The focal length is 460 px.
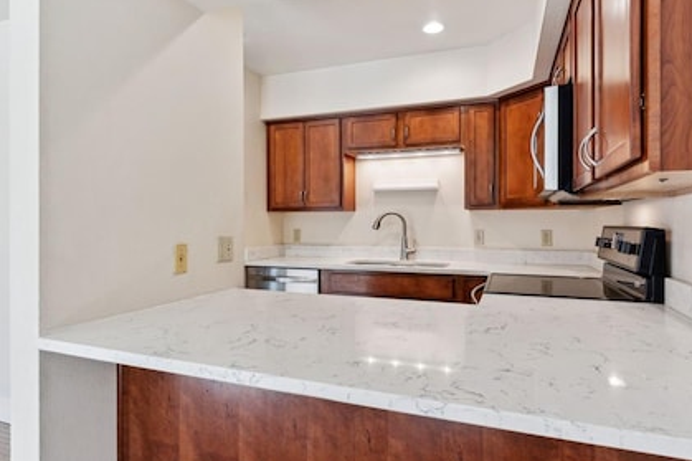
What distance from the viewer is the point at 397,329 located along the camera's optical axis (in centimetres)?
126

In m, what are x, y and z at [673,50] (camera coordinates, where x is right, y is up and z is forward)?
(0.58, 0.32, 0.85)

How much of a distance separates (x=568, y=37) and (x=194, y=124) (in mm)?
1604

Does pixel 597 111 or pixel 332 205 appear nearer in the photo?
pixel 597 111

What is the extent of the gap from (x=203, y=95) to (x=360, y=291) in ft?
6.08

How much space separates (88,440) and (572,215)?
327cm

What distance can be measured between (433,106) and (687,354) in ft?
8.89

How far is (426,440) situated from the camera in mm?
1068

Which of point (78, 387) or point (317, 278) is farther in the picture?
point (317, 278)

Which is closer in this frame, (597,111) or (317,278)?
(597,111)

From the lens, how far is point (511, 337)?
3.90 feet

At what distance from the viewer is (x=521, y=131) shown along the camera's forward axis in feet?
10.5

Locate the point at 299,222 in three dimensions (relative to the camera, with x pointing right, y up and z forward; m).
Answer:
(-0.43, 0.08, 4.22)

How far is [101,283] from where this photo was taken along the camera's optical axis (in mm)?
1367

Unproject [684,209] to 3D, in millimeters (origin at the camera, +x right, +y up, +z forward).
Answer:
(1151, 74, 1622)

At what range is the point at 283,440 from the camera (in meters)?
1.21

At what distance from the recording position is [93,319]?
1.34 metres

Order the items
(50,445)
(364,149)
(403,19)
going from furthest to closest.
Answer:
(364,149)
(403,19)
(50,445)

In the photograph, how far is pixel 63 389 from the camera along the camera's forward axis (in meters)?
1.27

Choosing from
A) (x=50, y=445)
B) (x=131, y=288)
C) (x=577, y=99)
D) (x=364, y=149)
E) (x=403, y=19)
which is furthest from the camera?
(x=364, y=149)

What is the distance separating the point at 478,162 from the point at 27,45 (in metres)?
2.84

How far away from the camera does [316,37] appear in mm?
3109

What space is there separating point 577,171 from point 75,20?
1778mm
